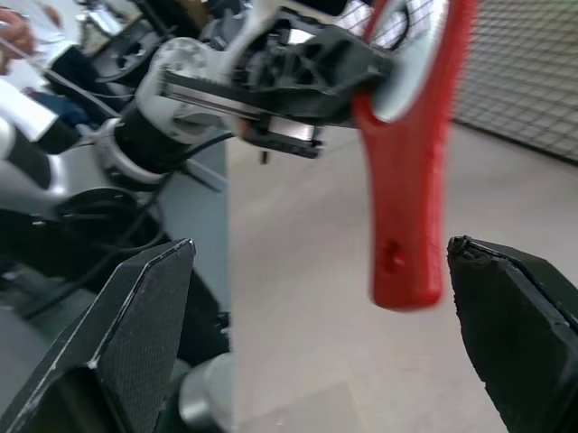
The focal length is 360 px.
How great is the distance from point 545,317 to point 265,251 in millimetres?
237

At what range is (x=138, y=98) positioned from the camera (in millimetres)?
275

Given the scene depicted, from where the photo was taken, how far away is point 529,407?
66 mm

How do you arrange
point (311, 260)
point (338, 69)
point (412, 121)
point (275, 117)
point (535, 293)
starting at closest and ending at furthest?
point (535, 293) < point (412, 121) < point (338, 69) < point (275, 117) < point (311, 260)

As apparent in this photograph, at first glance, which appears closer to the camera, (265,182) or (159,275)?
(159,275)

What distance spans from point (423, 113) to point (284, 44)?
8.5cm

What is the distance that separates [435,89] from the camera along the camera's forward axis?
8.5 centimetres

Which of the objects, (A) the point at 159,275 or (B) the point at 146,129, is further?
(B) the point at 146,129

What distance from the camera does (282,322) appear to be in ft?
0.788

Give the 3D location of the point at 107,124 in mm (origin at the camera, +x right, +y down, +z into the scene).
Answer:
(-154, -79, 309)

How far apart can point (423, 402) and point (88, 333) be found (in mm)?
161

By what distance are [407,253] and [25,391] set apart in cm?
8.0

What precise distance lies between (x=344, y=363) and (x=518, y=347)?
0.471 feet

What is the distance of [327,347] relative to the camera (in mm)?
212

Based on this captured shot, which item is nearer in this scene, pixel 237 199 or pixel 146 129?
pixel 146 129

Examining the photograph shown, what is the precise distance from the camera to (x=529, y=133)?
9.25 inches

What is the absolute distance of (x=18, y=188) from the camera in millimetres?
274

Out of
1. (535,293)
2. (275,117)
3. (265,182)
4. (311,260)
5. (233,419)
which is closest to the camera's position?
(535,293)

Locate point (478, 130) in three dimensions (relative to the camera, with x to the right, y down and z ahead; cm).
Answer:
(14.1, -6.3, 26.1)

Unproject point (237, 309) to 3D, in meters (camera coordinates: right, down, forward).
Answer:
(-0.036, 0.071, 0.270)

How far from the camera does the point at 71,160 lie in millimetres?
303

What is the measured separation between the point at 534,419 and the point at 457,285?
32 mm

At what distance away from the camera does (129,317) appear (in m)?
0.064
